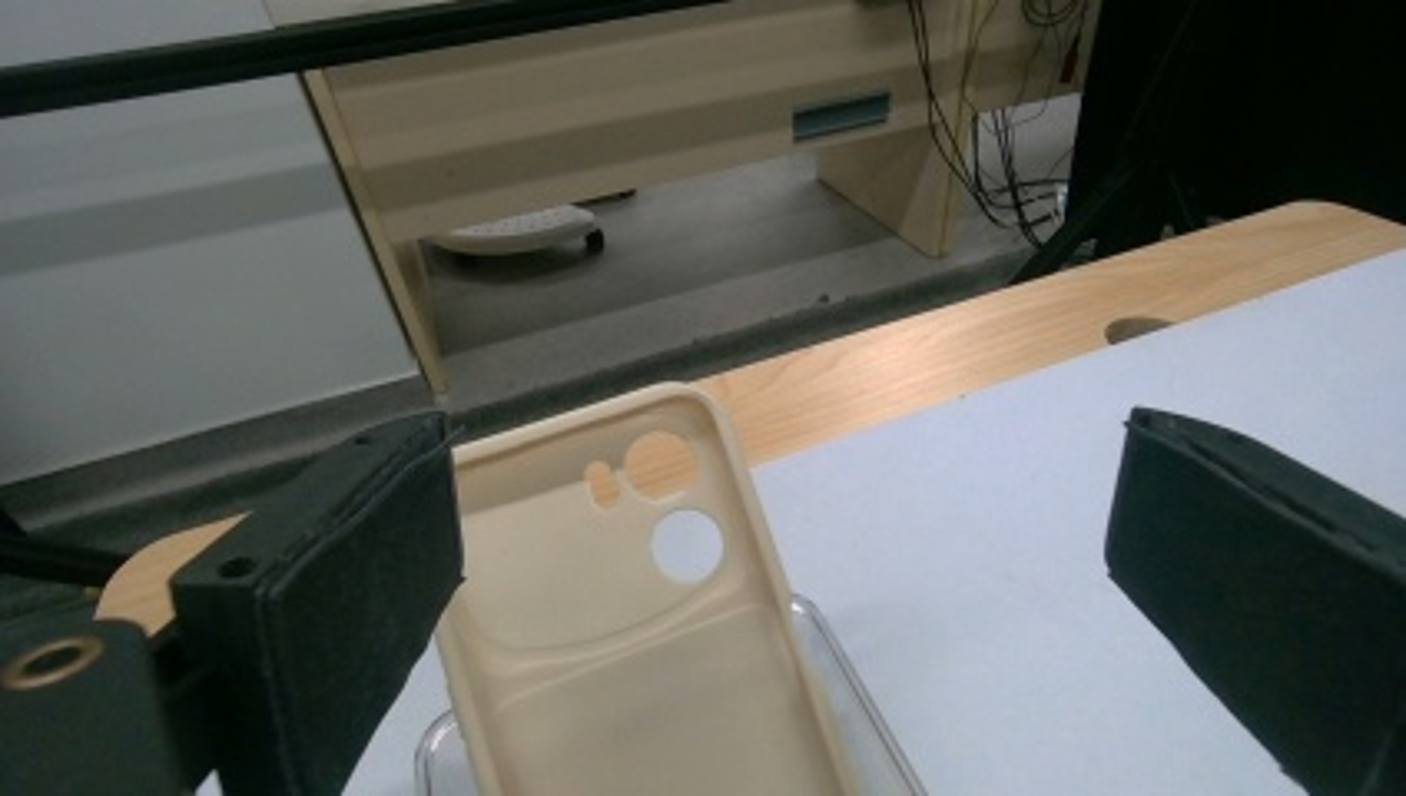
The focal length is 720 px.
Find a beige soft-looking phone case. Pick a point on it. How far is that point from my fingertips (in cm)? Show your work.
Where the fingertips would meet: pixel (766, 444), depth ≈ 11.4 cm
Beige soft-looking phone case: pixel (638, 688), depth ≈ 17.4 cm
Ahead = object depth − fingertip depth = 17.4 − 11.4 = 6.0 cm
Right of the fingertips ≈ -2.6 cm
Down from the fingertips ≈ 6.3 cm
Total distance = √(ahead² + right² + down²) = √(6.0² + (-2.6)² + 6.3²) = 9.1 cm
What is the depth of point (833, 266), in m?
1.689
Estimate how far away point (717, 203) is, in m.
1.987
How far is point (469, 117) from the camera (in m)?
1.164
